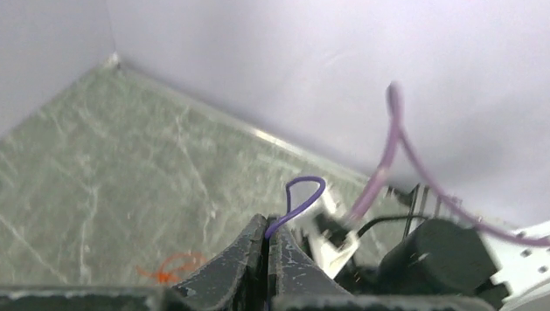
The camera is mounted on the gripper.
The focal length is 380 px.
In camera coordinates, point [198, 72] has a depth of 78.8 centimeters.
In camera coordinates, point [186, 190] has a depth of 65.6 centimeters.
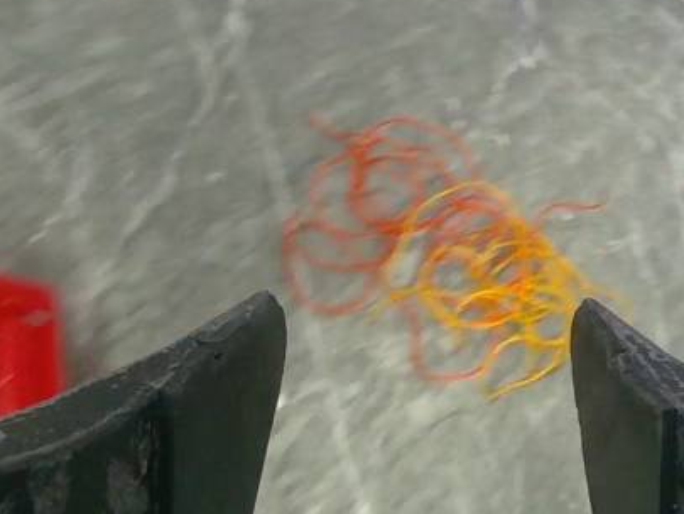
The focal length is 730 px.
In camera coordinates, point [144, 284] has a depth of 39.3 centimeters.
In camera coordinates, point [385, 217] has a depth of 43.9 centimeters.
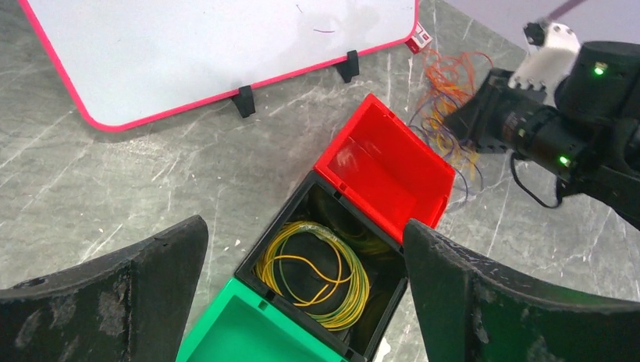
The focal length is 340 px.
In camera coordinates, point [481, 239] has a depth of 49.9 centimeters.
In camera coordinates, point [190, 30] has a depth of 31.7 centimeters.
